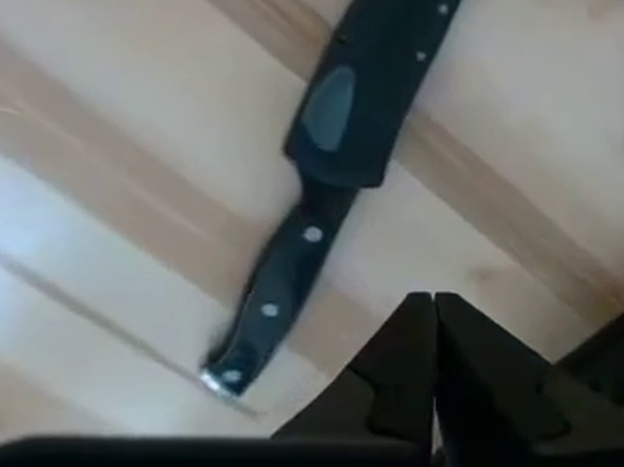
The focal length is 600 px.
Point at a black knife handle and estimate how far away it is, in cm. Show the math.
Location: (296, 250)
Edge pixels: (253, 274), (304, 300)
Apparent size = √((304 − 253)² + (300 − 274)²) = 57 px
Physical size ≈ 2.1 cm
Depth = focal length × physical size ÷ apparent size = 600 × 2.1 ÷ 57 = 22.1 cm
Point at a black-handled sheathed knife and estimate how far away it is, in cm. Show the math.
Location: (390, 30)
Edge pixels: (299, 110), (392, 151)
Apparent size = √((392 − 299)² + (151 − 110)²) = 102 px
Physical size ≈ 3.2 cm
Depth = focal length × physical size ÷ apparent size = 600 × 3.2 ÷ 102 = 18.8 cm
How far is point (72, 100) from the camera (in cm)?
19.5
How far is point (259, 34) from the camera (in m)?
0.185
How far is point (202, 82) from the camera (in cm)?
19.2
